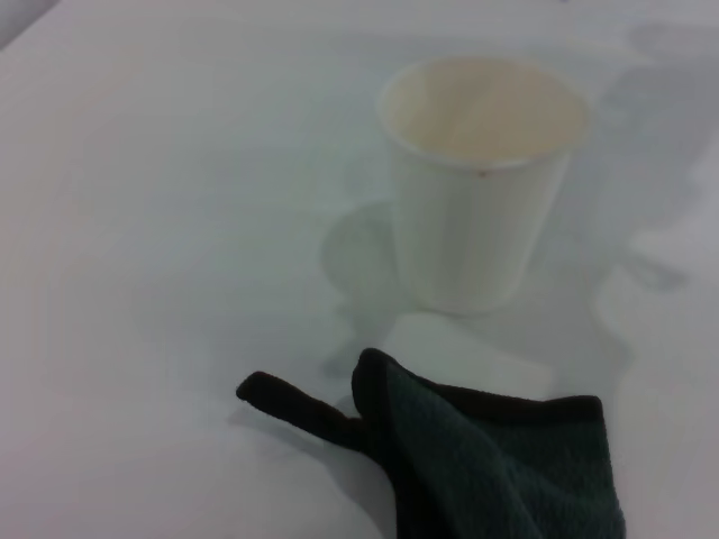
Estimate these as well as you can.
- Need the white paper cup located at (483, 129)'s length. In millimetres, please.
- Approx. 97 millimetres
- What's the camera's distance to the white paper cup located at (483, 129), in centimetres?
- Approx. 26.8 centimetres
